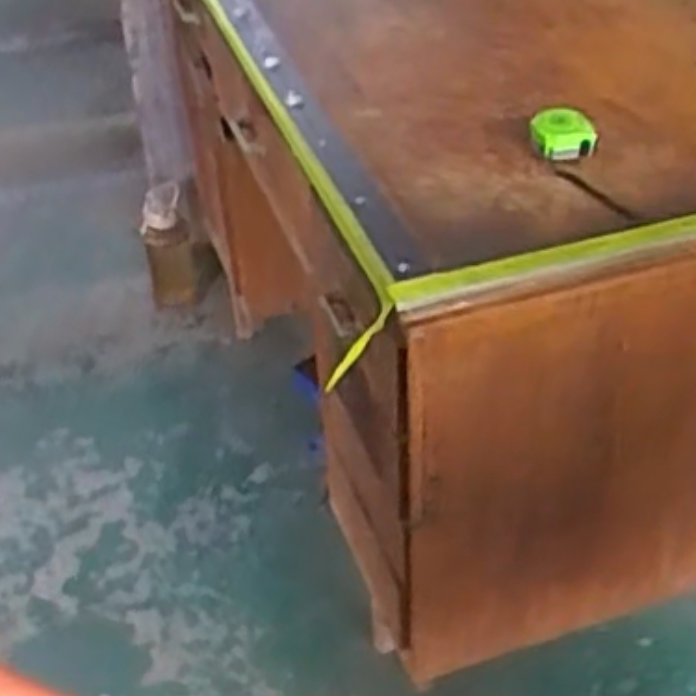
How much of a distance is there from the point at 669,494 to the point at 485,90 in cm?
53.0

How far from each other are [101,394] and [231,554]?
1.680ft

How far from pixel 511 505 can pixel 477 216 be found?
1.061 ft

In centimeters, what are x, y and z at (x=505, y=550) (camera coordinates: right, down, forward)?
(18.4, 23.5, 118.2)

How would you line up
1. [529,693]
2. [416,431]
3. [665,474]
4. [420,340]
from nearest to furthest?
[420,340], [416,431], [665,474], [529,693]

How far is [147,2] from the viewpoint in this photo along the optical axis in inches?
75.15

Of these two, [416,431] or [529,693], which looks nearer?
[416,431]

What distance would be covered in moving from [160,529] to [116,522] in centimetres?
8.5

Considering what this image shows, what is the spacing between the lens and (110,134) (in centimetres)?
263.0

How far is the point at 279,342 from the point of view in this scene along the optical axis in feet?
6.937

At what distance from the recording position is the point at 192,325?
7.418 ft

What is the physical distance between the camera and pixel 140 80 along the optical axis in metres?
2.132

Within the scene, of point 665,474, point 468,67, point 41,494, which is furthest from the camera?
point 41,494

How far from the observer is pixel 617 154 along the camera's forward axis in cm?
109.3

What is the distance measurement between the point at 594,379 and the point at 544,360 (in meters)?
0.075

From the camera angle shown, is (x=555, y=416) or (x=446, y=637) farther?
(x=446, y=637)

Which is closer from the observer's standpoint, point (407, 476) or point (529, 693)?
point (407, 476)

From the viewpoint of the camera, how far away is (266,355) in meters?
2.115

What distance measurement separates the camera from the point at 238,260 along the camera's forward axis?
1.895m

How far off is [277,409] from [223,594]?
1.469 feet

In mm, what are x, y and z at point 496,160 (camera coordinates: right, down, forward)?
(155, -191, 1116)

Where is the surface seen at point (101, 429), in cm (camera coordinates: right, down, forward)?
(-48.1, 16.2, 203.0)

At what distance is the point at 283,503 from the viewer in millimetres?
1821
